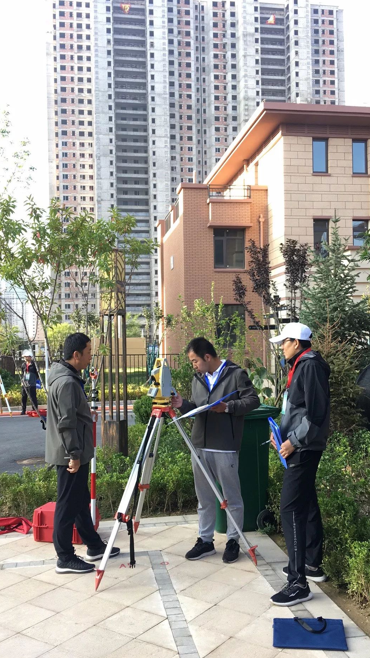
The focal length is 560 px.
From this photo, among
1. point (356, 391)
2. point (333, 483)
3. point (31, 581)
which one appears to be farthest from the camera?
point (356, 391)

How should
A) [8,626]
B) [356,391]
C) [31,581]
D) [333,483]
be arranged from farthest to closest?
[356,391] → [333,483] → [31,581] → [8,626]

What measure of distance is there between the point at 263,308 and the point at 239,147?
8604 millimetres

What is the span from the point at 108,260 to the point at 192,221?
18.4 metres

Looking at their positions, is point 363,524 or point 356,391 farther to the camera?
point 356,391

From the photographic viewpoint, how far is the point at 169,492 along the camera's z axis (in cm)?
626

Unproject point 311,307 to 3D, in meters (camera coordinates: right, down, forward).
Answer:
(2.41, -0.42, 10.62)

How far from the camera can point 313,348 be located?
8.89 metres

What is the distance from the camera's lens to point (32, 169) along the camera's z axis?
985 centimetres

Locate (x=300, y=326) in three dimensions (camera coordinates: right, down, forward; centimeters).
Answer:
(89, -2, 427)

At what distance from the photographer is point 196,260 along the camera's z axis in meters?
25.5

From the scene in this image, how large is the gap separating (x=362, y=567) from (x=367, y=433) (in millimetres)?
4156

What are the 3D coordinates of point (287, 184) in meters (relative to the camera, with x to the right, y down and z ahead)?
(4.28, -6.02, 23.21)

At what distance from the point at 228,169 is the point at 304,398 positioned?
27.1 meters

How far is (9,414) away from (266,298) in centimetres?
979

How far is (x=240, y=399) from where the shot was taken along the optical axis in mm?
4717

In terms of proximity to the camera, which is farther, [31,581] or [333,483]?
[333,483]

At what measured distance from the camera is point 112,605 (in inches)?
159

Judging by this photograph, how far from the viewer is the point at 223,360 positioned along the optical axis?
501cm

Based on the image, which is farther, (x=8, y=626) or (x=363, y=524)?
(x=363, y=524)

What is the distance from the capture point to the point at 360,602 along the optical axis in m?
3.97

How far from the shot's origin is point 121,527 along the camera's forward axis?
582 cm

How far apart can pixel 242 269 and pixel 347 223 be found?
5.05 meters
